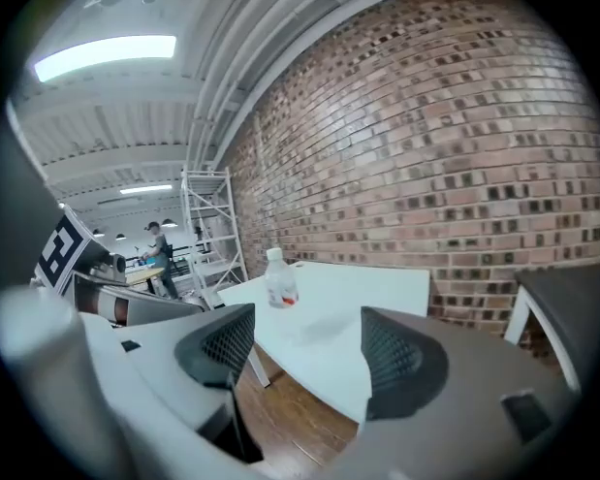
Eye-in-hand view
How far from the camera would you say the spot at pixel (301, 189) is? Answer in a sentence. The depth of the spot at pixel (301, 189) is 0.940 meters.
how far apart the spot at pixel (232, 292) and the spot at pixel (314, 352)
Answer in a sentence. From the spot at pixel (232, 292) to the spot at pixel (314, 352) it is 0.540 meters.
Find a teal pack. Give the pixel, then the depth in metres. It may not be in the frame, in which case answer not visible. not visible
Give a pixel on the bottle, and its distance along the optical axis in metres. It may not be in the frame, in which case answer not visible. (281, 280), 0.289 meters
